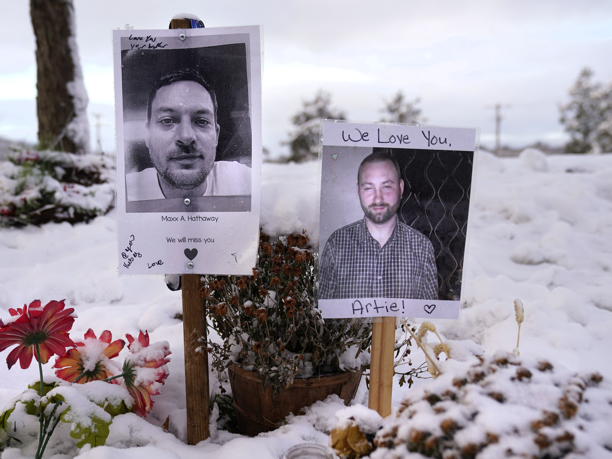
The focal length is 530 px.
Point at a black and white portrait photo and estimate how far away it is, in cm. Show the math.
Pixel: (188, 149)
Edge pixels: (185, 271), (190, 28)
Size in the image = sqrt((190 - 185)**2 + (271 - 28)**2) = 243 px
Physical size ~ 30.4 cm
Depth = focal length * physical size / size in the image = 530 * 30.4 / 243 = 66.3 cm
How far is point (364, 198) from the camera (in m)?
0.66
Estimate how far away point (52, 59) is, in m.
1.88
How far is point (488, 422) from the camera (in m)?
0.42
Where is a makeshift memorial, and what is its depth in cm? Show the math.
Pixel: (393, 229)
Edge pixels: (381, 413), (399, 124)
Size in the image = sqrt((399 - 381)**2 + (413 - 124)**2) = 290 px
Physical size ~ 36.0 cm
Depth = focal length * physical size / size in the image = 530 * 36.0 / 290 = 65.8 cm
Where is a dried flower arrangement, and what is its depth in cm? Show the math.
Pixel: (280, 319)
Edge pixels: (206, 277), (364, 368)
Size in the image = sqrt((364 - 206)**2 + (368 - 277)**2) = 182 px
Physical size ~ 23.7 cm
Depth = focal length * physical size / size in the image = 530 * 23.7 / 182 = 69.0 cm
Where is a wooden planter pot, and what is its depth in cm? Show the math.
Pixel: (285, 402)
Edge pixels: (234, 405), (358, 384)
Size in the image = sqrt((358 - 234)**2 + (405 - 384)**2) = 126 px
Physical size ~ 16.7 cm
Depth = focal length * physical size / size in the image = 530 * 16.7 / 126 = 70.2 cm
